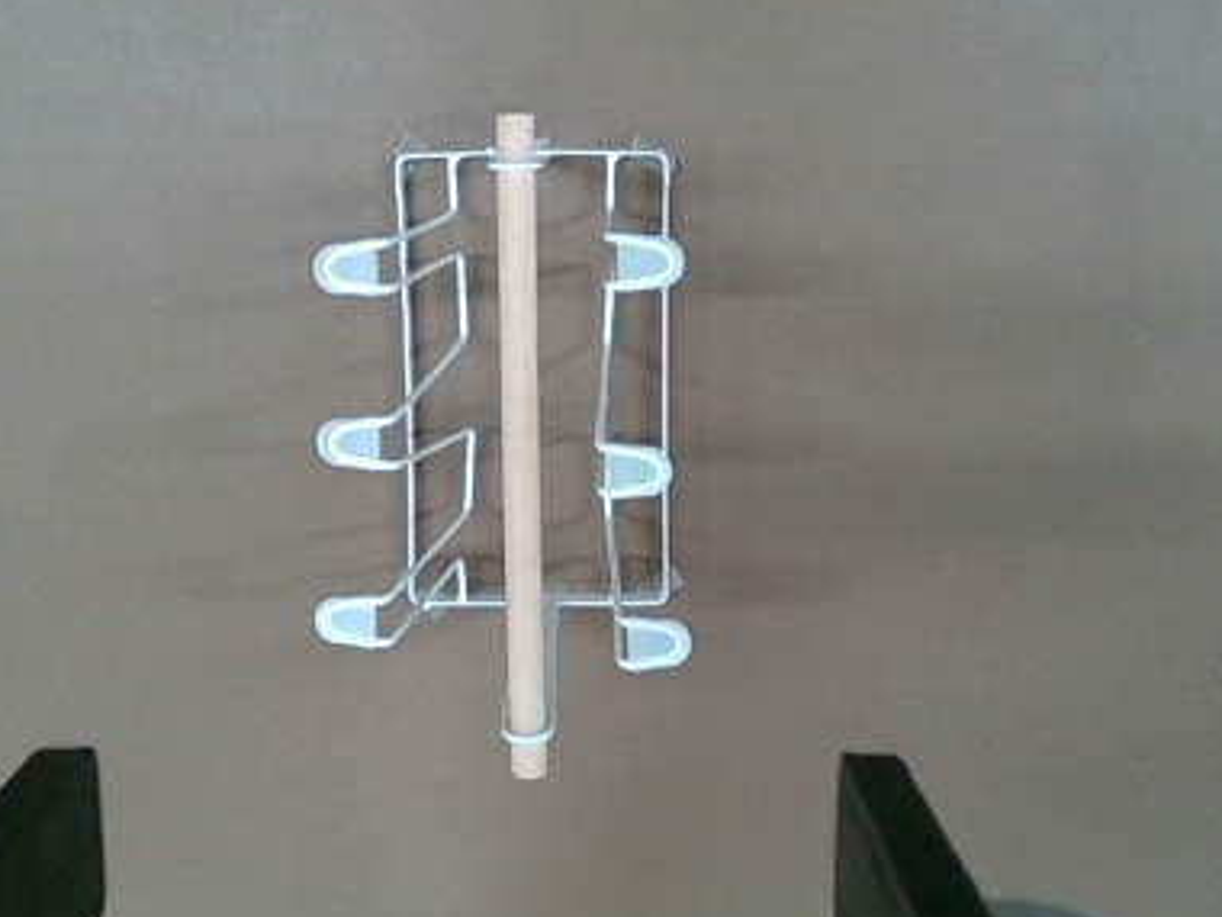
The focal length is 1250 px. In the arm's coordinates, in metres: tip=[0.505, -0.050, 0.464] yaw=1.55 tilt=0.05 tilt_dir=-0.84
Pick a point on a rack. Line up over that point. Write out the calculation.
Rack: pixel (377, 265)
Going straight down, the gripper lands at: (560, 369)
Gap right in the image ≈ -0.064 m
Gap up in the image ≈ 0.060 m
Image right, in the arm's axes = (cos(yaw), sin(yaw)) = (cos(1.55), sin(1.55)) = (0.021, 1.000)
Image up, in the arm's axes = (-sin(yaw), cos(yaw)) = (-1.000, 0.021)
Move = gap right · image right + gap up · image up = -0.064 · (0.021, 1.000) + 0.060 · (-1.000, 0.021) = (-0.061, -0.063) m
Target = tip + move = (0.505, -0.050) + (-0.061, -0.063) = (0.444, -0.113) m
Distance to move = √((-0.061)² + (-0.063)²) = 0.088 m
Lined up before the move (within 0.02 m)? 0.088 ≥ 0.02, so no
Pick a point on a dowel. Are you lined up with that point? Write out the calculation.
Dowel: pixel (512, 133)
Going straight down, the gripper lands at: (560, 369)
Gap right in the image ≈ -0.011 m
Gap up in the image ≈ 0.107 m
Image right, in the arm's axes = (cos(yaw), sin(yaw)) = (cos(1.55), sin(1.55)) = (0.021, 1.000)
Image up, in the arm's axes = (-sin(yaw), cos(yaw)) = (-1.000, 0.021)
Move = gap right · image right + gap up · image up = -0.011 · (0.021, 1.000) + 0.107 · (-1.000, 0.021) = (-0.107, -0.009) m
Target = tip + move = (0.505, -0.050) + (-0.107, -0.009) = (0.398, -0.059) m
Distance to move = √((-0.107)² + (-0.009)²) = 0.107 m
Lined up (within 0.02 m)? 0.107 ≥ 0.02, so no
